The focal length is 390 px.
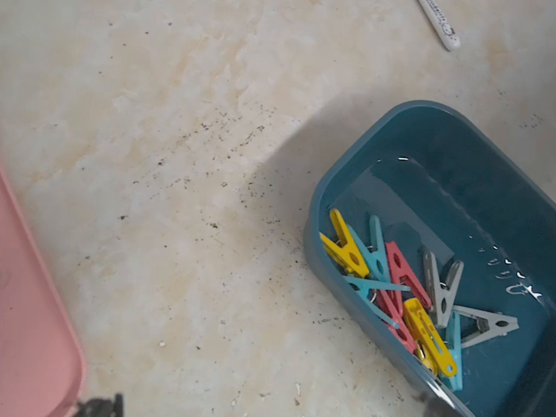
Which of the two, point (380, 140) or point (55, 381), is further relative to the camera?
point (380, 140)

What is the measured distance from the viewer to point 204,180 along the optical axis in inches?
12.23

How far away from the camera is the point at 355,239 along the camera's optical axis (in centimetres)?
31.3

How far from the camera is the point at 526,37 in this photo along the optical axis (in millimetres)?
435

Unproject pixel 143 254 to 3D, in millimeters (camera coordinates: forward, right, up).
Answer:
(285, -100, -32)

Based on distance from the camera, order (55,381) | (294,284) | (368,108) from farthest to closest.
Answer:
(368,108) > (294,284) > (55,381)

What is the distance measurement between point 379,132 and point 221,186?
128 millimetres

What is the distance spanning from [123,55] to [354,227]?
0.795 feet

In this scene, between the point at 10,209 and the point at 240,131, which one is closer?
the point at 10,209

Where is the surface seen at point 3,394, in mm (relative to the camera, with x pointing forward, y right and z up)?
(243, -177, -112)

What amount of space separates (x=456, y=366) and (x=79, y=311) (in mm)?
276

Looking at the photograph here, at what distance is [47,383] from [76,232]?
0.312ft

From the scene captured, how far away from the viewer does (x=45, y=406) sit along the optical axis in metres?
0.246

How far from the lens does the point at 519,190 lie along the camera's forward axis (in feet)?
0.993

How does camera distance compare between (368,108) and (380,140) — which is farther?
(368,108)

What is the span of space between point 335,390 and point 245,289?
0.306ft

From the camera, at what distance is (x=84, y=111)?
11.94 inches

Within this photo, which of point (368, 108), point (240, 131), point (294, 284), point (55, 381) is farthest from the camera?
point (368, 108)

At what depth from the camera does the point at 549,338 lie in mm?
340

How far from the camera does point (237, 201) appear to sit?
0.312 metres

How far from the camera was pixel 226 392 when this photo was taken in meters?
0.274

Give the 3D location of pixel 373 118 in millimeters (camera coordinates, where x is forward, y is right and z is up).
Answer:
(362, 87, 78)

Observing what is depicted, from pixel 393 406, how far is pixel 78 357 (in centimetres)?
22.5
